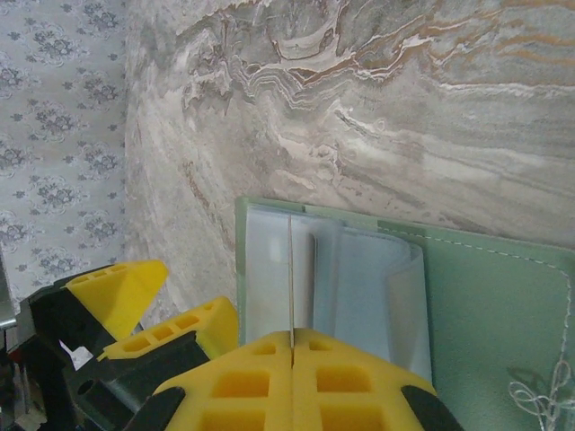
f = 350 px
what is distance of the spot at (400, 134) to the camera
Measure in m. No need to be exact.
approx. 0.12 metres
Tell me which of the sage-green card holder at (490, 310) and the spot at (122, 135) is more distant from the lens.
the spot at (122, 135)
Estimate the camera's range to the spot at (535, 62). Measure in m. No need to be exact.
approx. 0.08 metres
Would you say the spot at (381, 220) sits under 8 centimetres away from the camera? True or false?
false
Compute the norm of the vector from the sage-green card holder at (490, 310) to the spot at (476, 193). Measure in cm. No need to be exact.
approx. 3 centimetres
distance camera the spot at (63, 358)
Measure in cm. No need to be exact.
approx. 18 centimetres
